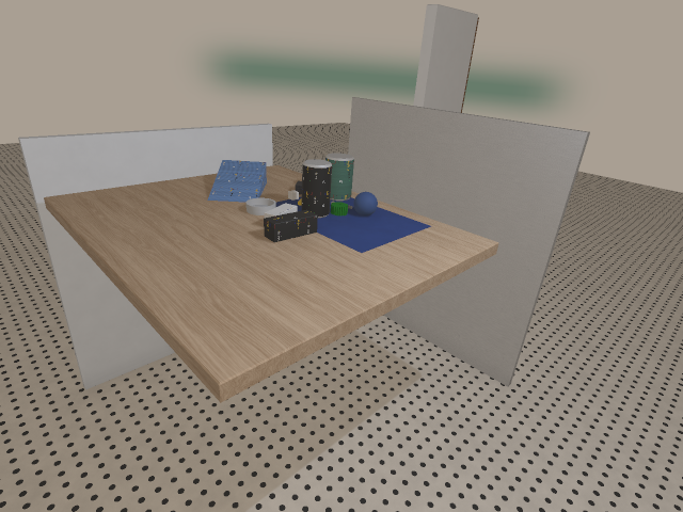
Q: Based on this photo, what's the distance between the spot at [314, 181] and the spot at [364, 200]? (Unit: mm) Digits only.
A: 125
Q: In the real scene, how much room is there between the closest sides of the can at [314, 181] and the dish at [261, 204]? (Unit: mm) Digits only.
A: 60
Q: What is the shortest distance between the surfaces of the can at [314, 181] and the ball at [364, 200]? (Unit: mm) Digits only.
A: 57
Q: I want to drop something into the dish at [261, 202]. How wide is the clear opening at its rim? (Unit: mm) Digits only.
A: 60
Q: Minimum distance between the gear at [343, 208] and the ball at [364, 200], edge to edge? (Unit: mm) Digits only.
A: 13
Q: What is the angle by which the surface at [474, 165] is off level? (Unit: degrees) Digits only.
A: 90
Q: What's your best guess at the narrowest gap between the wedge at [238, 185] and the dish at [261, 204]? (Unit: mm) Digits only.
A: 26
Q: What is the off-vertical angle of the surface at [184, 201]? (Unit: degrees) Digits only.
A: 90
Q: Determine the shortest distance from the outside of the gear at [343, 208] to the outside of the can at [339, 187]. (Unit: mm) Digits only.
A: 71
